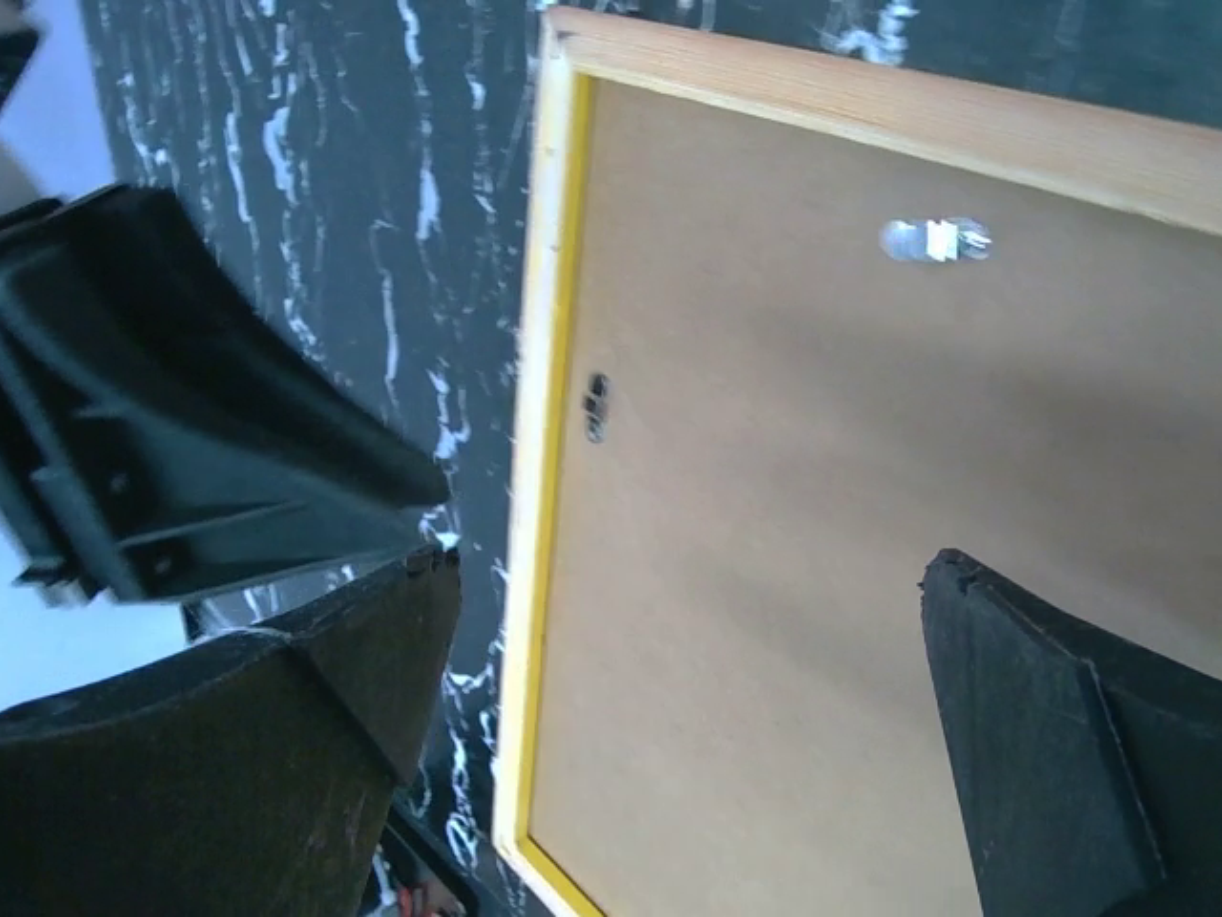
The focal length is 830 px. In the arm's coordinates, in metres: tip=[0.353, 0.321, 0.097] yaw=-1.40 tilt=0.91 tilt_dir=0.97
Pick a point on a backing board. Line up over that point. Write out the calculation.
Backing board: at (986, 480)
Spot straight below the gripper: (882, 480)
Offset right in the picture: about 0.026 m
Offset up in the picture: about 0.006 m
Picture right, in the arm's axes = (cos(yaw), sin(yaw)) = (cos(-1.40), sin(-1.40)) = (0.170, -0.985)
Picture up, in the arm's axes = (-sin(yaw), cos(yaw)) = (0.985, 0.170)
Move = offset right * picture right + offset up * picture up = 0.026 * (0.170, -0.985) + 0.006 * (0.985, 0.170) = (0.010, -0.025) m
Goal = tip + move = (0.353, 0.321) + (0.010, -0.025) = (0.363, 0.296) m
Length of the move = sqrt(0.010^2 + (-0.025)^2) = 0.027 m
Already lined up (within 0.02 m)? 0.027 >= 0.02, so no
